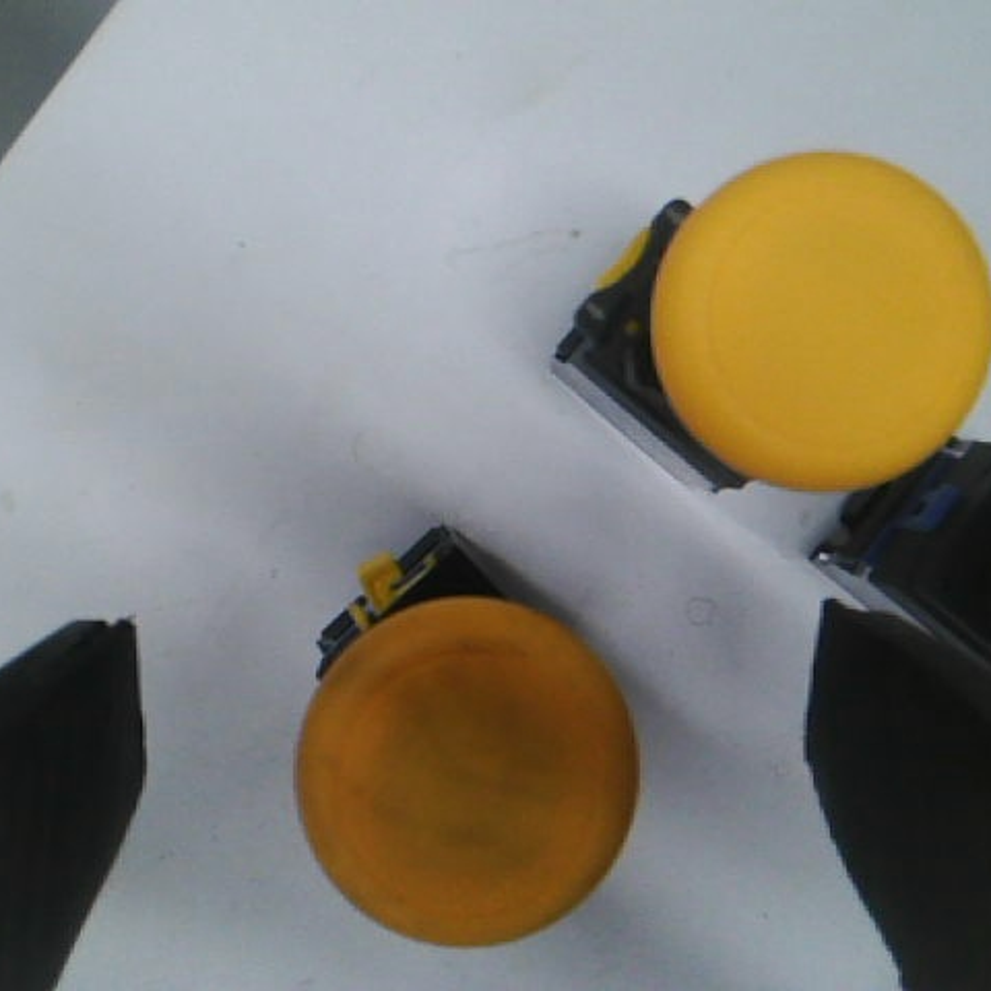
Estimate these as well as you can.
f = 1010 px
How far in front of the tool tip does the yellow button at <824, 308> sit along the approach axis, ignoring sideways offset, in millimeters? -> I'd say 14 mm.
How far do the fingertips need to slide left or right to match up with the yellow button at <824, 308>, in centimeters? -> For the yellow button at <824, 308>: 4 cm right.
